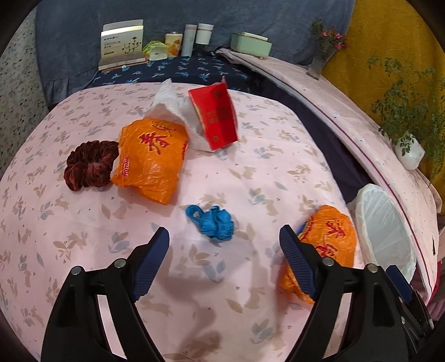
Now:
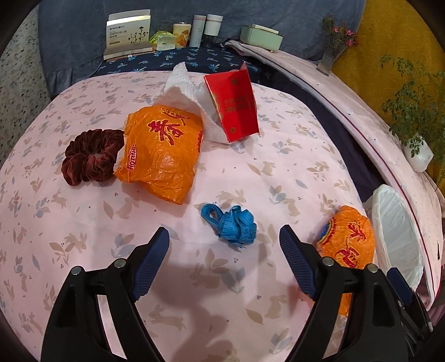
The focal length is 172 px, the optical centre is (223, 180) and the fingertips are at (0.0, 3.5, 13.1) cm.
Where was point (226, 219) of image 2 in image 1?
[206, 217]
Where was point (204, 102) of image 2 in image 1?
[189, 115]
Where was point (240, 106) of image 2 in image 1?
[221, 117]
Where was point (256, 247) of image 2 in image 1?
[235, 242]
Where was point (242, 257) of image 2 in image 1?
[222, 251]
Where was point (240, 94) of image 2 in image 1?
[222, 106]
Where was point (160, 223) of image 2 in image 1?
[151, 222]
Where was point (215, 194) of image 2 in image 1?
[199, 197]
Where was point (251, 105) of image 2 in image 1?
[231, 116]
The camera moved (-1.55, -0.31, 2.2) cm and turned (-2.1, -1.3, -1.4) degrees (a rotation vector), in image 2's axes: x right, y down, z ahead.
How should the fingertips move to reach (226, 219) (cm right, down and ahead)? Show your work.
Same point in image 1: (206, 217)
Lens distortion: small
With the camera's turn undone = (206, 217) rotated by (2.1, 1.3, 1.4) degrees = (209, 210)
Parallax in x = 209 - 226 = -17 px
Pixels from centre = 209 - 223 = -14 px
Depth = (focal length * move right - pixels from centre * move ahead) / parallax = (172 * (-1.55) - (-14) * 2.2) / (-17) = (-266.6 - (-30.8)) / (-17) = -235.8 / (-17) = 13.9 cm
Right of the camera = (x - centre x) * depth / focal length = (226 - 223) * 13.9 / 172 = 0.2 cm
Down from the camera = (y - centre y) * depth / focal length = (219 - 180) * 13.9 / 172 = 3.2 cm
From the fingertips = (right, down, depth) - fingertips = (0.2, 3.2, 13.9) - (0.0, 3.5, 13.1) = (0.2, -0.3, 0.8) cm
Between the fingers? maybe
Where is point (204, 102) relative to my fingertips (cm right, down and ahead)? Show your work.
Same point in image 1: (189, 115)
Lens distortion: too large to triangulate
Depth by eye ≈ 18.3 cm
Right of the camera ≈ -2.2 cm
Down from the camera ≈ -9.1 cm
From the fingertips = (right, down, depth) - fingertips = (-2.2, -9.1, 18.3) - (0.0, 3.5, 13.1) = (-2.2, -12.6, 5.2) cm
Between the fingers? no
